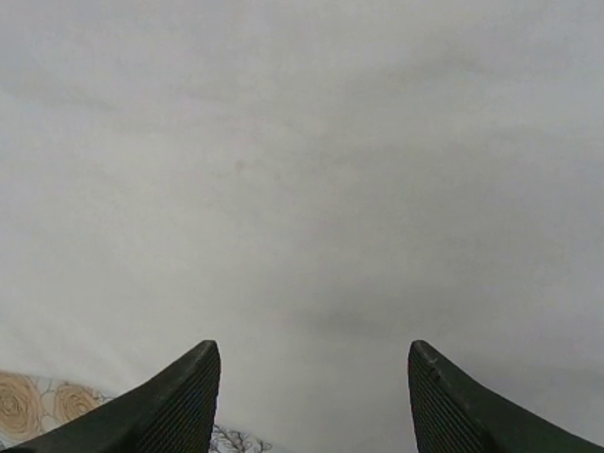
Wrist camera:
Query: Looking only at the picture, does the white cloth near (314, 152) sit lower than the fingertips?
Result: No.
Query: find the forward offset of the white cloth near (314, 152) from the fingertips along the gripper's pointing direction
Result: 3.2 in ahead.
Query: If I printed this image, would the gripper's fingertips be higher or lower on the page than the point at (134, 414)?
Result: The gripper's fingertips are higher in the image.
